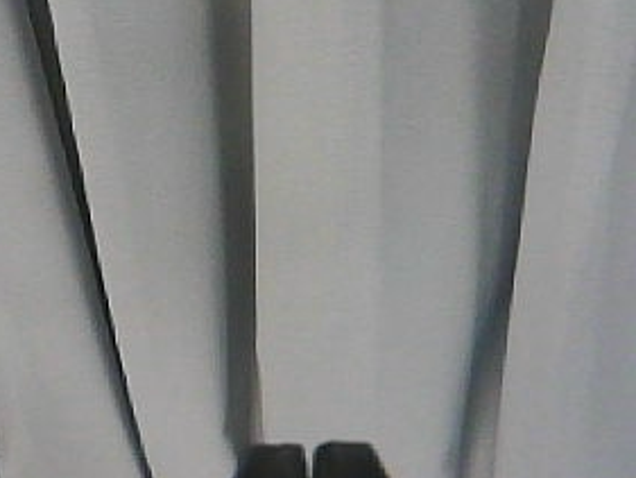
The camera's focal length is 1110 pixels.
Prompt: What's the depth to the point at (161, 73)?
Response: 50.7cm, roughly.

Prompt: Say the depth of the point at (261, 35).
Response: I'd estimate 47.7cm.

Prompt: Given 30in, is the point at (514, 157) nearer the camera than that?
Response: Yes

